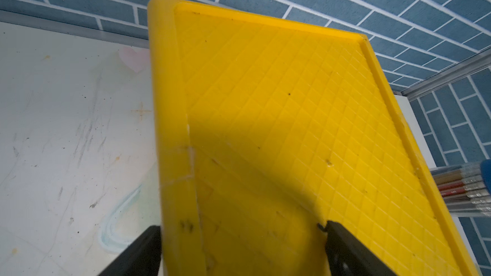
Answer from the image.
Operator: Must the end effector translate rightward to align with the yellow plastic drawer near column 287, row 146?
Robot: yep
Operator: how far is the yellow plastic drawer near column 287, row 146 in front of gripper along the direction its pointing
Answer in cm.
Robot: 2.6 centimetres
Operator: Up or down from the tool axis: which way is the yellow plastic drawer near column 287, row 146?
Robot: up
